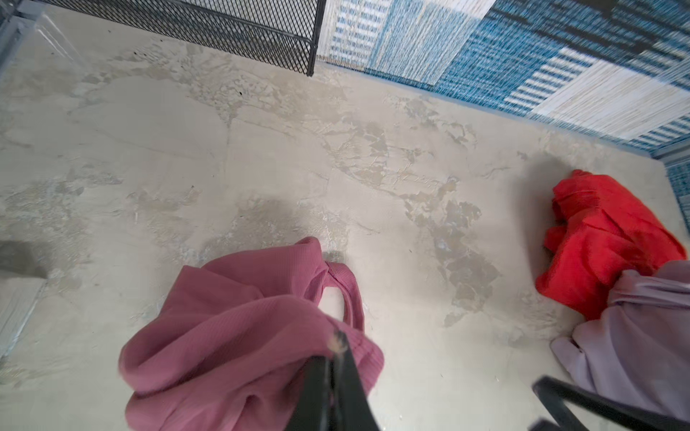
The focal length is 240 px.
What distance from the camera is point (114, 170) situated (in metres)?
0.28

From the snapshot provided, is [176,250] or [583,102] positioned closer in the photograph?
[176,250]

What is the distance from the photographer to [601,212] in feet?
1.04

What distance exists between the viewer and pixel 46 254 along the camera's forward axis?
0.24 meters

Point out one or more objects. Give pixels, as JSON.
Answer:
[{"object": "cloth", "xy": [231, 310]}]

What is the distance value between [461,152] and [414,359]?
30.0 centimetres

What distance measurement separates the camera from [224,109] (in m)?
0.33

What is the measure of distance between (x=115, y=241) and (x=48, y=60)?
238 mm

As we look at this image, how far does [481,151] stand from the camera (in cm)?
40.6

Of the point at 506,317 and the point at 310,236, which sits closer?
the point at 310,236

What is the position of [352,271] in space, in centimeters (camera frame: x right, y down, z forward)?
(2.3, 7.0, 28.6)

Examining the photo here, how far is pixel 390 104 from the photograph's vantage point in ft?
1.29

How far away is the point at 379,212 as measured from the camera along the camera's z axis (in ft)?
1.09

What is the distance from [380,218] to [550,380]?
212 millimetres

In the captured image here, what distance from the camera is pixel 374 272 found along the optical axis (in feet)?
1.01

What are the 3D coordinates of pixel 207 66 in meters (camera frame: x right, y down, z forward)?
(-0.175, -0.186, 0.340)

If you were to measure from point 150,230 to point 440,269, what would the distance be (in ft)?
1.17

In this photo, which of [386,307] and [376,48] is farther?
[376,48]
